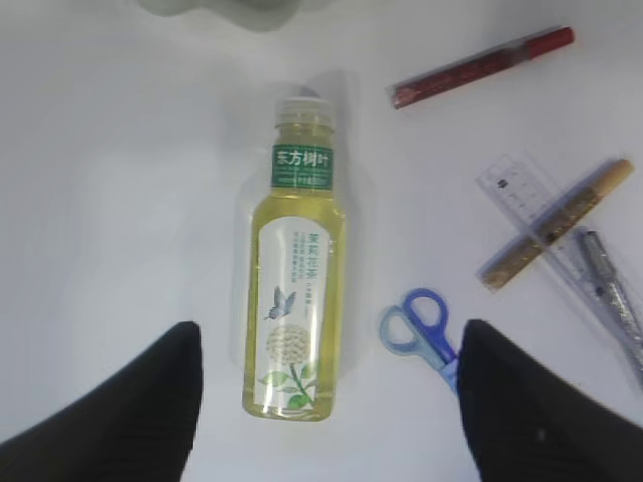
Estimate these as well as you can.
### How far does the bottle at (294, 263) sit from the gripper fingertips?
181 mm

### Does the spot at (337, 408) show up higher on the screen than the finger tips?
no

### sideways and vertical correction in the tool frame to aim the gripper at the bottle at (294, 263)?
20 mm to the left, 57 mm down

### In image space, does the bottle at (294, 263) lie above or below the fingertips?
above

